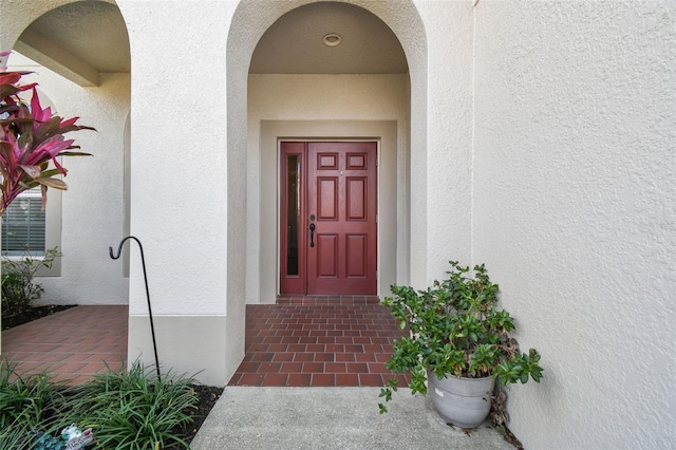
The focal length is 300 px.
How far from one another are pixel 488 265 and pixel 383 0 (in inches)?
78.8

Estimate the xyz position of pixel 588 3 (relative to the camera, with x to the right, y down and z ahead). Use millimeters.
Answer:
(989, -873, 1182)

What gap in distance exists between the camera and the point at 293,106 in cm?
396

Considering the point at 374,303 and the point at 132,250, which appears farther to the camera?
the point at 374,303

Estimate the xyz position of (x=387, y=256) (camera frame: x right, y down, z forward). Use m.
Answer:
(0.66, 0.42, 4.04)

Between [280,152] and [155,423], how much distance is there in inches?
131

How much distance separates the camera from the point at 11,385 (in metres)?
1.78

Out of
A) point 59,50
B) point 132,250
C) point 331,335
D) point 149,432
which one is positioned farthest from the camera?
point 59,50

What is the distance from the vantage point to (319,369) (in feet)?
7.50

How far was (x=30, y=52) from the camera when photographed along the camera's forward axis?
326 centimetres

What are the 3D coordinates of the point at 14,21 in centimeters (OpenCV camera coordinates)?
(-254, -160, 235)

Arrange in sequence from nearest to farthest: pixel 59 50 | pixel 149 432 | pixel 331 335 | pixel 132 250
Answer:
pixel 149 432, pixel 132 250, pixel 331 335, pixel 59 50

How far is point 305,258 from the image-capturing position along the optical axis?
13.8ft

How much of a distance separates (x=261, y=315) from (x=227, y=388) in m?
1.46

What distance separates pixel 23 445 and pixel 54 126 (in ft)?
5.09

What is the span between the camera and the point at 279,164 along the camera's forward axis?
415 centimetres

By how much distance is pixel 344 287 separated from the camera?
166 inches

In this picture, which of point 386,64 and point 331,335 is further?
point 386,64

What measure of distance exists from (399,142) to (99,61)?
12.7 feet

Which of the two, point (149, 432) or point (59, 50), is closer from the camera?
point (149, 432)

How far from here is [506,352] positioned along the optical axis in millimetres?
1646

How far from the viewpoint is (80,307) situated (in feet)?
12.5

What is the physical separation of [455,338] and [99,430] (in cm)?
190
